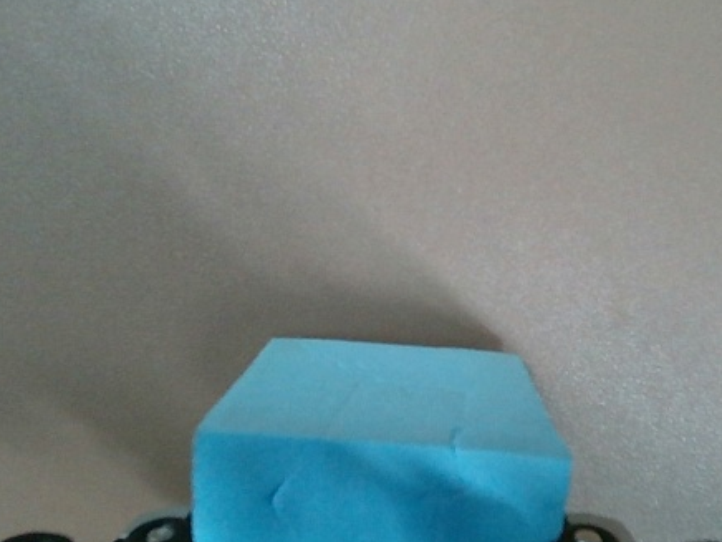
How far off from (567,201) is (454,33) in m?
0.050

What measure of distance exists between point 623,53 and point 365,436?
0.376 feet

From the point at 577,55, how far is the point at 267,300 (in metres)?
0.099

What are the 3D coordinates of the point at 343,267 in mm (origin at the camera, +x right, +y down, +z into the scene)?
(-4, -1, 163)

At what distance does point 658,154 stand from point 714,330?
0.049m

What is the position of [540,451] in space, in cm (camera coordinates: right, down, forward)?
(3.0, 3.0, 10.5)

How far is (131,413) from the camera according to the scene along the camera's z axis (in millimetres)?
170

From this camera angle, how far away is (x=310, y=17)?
0.509ft

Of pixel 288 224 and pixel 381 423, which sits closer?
pixel 381 423

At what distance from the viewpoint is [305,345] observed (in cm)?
15.2

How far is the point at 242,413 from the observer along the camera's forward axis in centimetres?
11.3

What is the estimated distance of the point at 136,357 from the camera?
16.8 centimetres

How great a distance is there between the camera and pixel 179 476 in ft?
0.564

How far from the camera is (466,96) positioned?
0.156 metres

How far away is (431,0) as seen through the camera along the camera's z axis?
15.4cm

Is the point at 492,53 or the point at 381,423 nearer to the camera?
the point at 381,423

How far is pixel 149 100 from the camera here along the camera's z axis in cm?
15.9

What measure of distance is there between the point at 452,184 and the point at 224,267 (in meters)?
0.061

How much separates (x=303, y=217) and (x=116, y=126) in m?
0.050

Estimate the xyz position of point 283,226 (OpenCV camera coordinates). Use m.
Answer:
(-0.019, -0.011, 0.162)

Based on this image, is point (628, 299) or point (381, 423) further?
point (628, 299)
